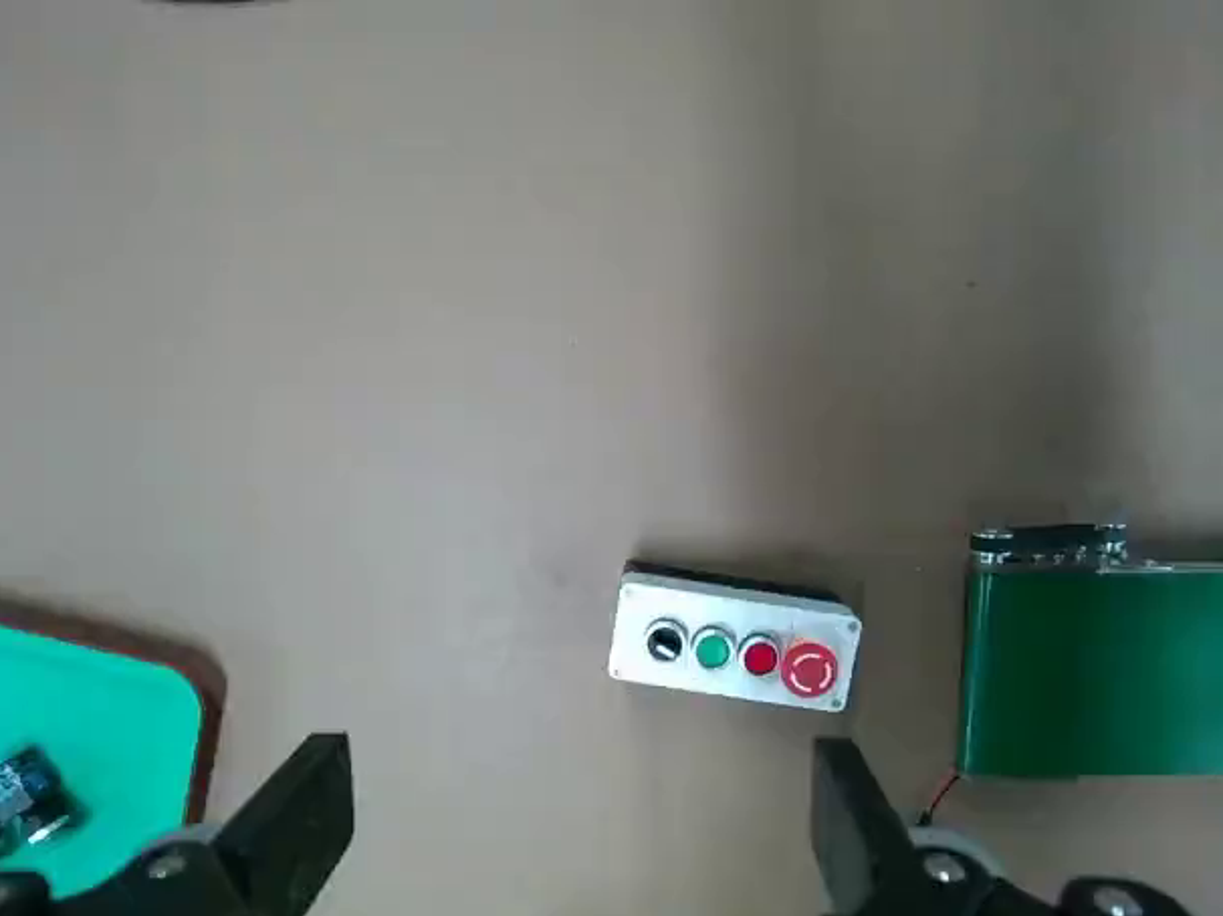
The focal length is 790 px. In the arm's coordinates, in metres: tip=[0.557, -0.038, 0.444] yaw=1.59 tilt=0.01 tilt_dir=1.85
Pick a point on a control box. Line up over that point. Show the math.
Control box: at (695, 630)
Where the gripper would land: (622, 489)
Offset right in the image ≈ 0.050 m
Offset up in the image ≈ -0.092 m
Image right, in the arm's axes = (cos(yaw), sin(yaw)) = (cos(1.59), sin(1.59)) = (-0.019, 1.000)
Image up, in the arm's axes = (-sin(yaw), cos(yaw)) = (-1.000, -0.019)
Move = offset right · image right + offset up · image up = 0.050 · (-0.019, 1.000) + (-0.092) · (-1.000, -0.019) = (0.091, 0.052) m
New position = tip + move = (0.557, -0.038) + (0.091, 0.052) = (0.648, 0.014) m
Distance to move = √(0.091² + 0.052²) = 0.105 m
Lined up before the move (within 0.02 m)? 0.105 ≥ 0.02, so no
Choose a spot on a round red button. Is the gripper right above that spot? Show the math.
Round red button: at (808, 674)
Where the gripper would land: (622, 489)
Offset right in the image ≈ 0.125 m
Offset up in the image ≈ -0.117 m
Image right, in the arm's axes = (cos(yaw), sin(yaw)) = (cos(1.59), sin(1.59)) = (-0.019, 1.000)
Image up, in the arm's axes = (-sin(yaw), cos(yaw)) = (-1.000, -0.019)
Move = offset right · image right + offset up · image up = 0.125 · (-0.019, 1.000) + (-0.117) · (-1.000, -0.019) = (0.115, 0.127) m
New position = tip + move = (0.557, -0.038) + (0.115, 0.127) = (0.672, 0.089) m
Distance to move = √(0.115² + 0.127²) = 0.171 m
Lined up (within 0.02 m)? 0.171 ≥ 0.02, so no
